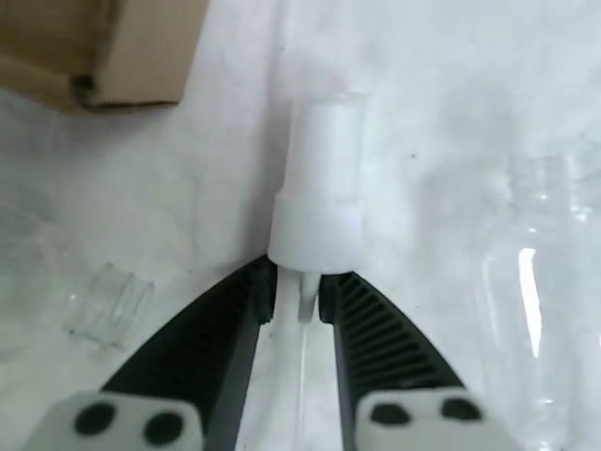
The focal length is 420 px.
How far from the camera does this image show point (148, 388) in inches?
3.28

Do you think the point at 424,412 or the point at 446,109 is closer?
the point at 424,412

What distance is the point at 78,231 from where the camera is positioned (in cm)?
14.0

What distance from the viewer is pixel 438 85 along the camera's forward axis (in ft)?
0.433

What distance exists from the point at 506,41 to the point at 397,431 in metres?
0.115

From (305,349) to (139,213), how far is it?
7.2cm

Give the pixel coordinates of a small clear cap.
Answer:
[109,302]

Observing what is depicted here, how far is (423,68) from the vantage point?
0.131 metres

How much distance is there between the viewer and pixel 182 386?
0.280 feet

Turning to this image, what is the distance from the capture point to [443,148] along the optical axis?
136 millimetres

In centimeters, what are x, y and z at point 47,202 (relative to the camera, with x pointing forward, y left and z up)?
(13.8, 8.4, 0.8)

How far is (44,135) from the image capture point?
0.134 m

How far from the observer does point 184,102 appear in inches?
5.21

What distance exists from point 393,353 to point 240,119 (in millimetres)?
84

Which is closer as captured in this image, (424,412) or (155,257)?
(424,412)

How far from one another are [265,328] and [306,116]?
72 millimetres

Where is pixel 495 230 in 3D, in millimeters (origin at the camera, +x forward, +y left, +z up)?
(138, -61, -2)
